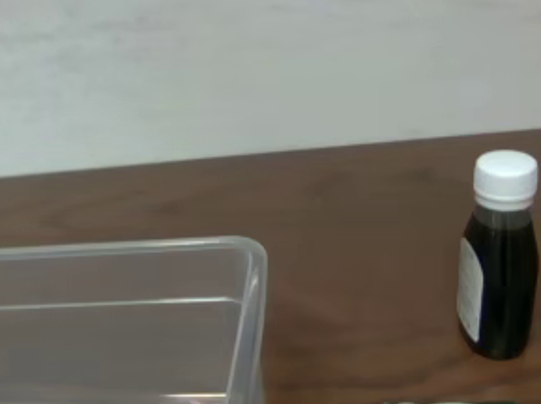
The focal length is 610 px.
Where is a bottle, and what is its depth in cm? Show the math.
Position in the image: (497, 268)
Endpoints: (460, 251), (539, 257)
Apparent size = √((539 - 460)² + (257 - 251)²) = 79 px
Physical size ≈ 3.9 cm
Distance from the camera = focal length × physical size / apparent size = 610 × 3.9 / 79 = 30.1 cm
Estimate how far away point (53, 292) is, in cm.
31.6
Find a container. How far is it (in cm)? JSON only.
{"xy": [88, 339], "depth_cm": 33.2}
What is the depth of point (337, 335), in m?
0.372
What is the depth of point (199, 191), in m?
0.562
